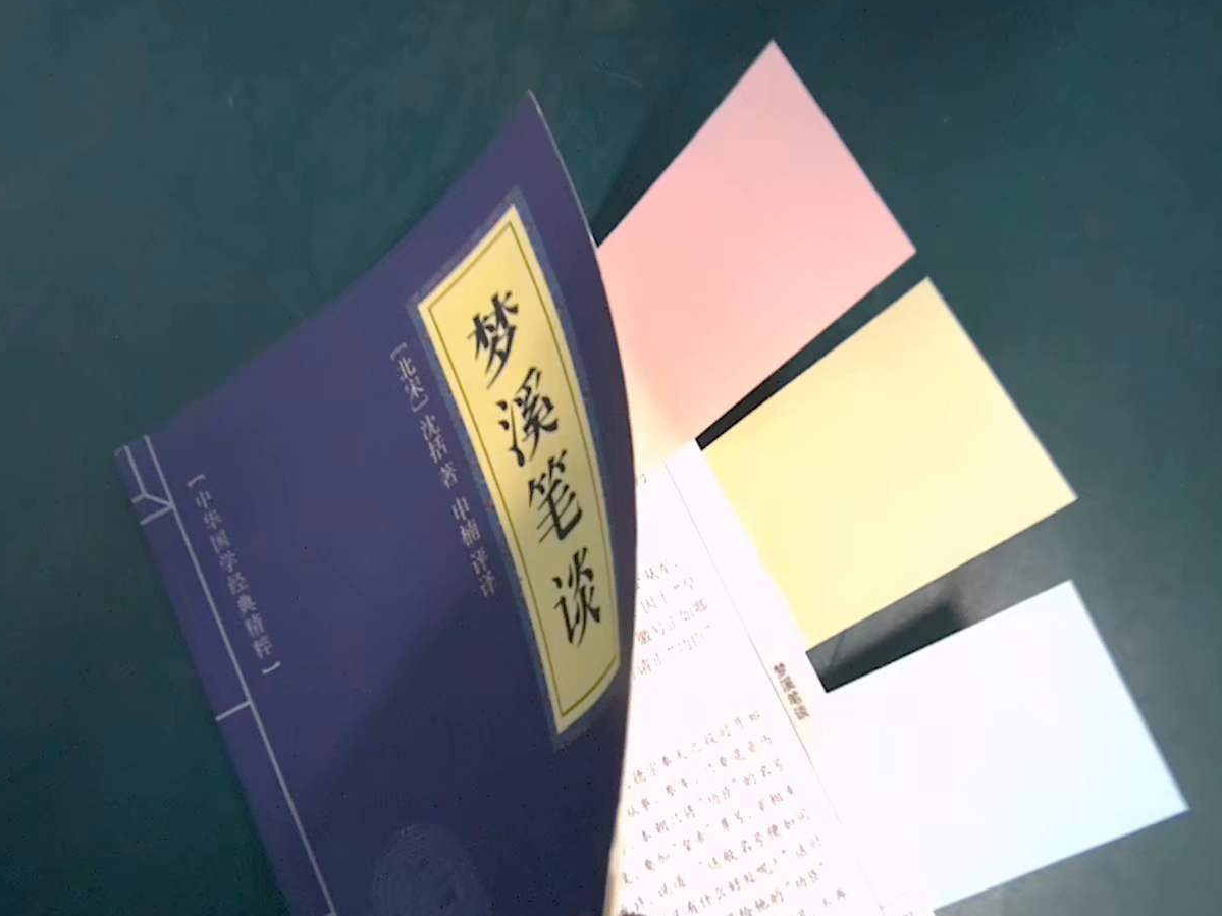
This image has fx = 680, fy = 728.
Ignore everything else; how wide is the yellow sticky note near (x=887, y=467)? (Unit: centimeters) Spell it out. Seven centimetres.
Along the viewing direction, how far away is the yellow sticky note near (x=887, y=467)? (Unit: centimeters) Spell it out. Seventeen centimetres.
